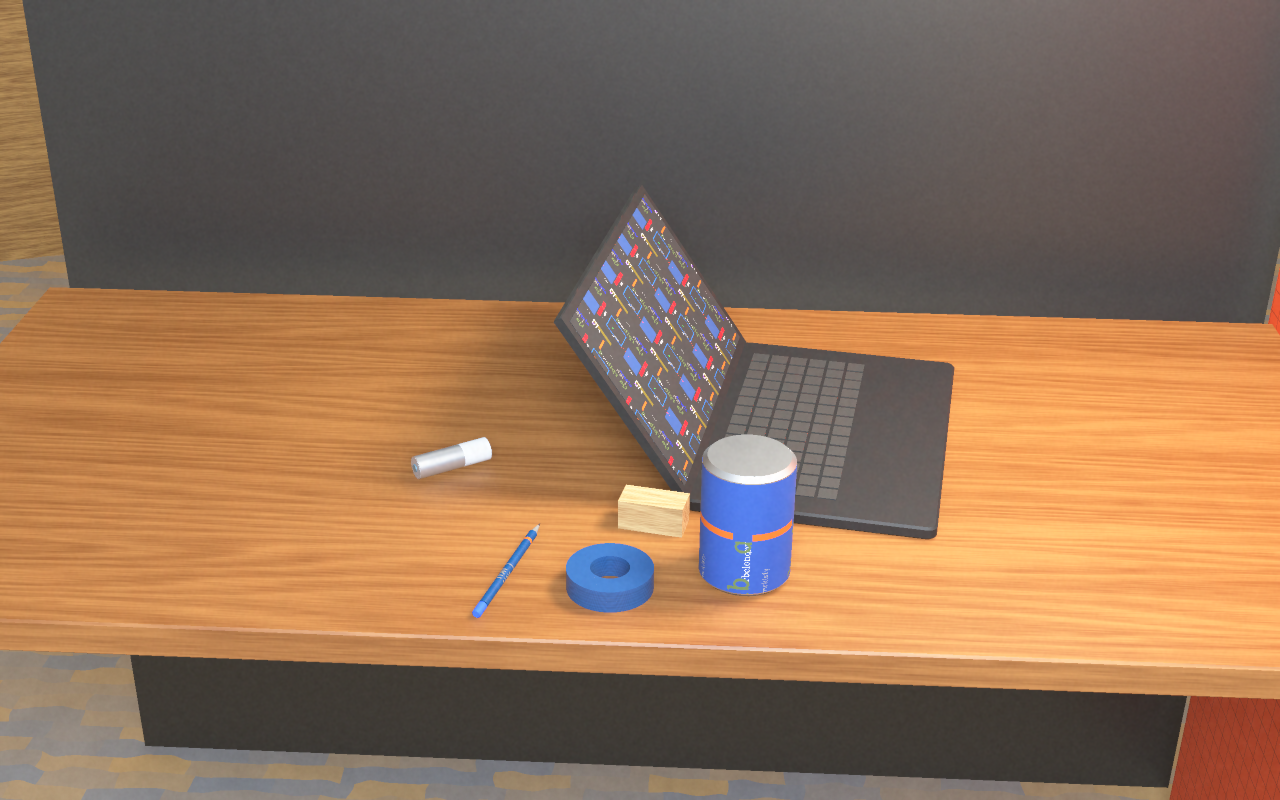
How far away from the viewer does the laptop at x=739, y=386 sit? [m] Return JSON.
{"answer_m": 1.61}
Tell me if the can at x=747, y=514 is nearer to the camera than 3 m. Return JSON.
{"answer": true}
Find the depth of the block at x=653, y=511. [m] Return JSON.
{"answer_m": 1.39}
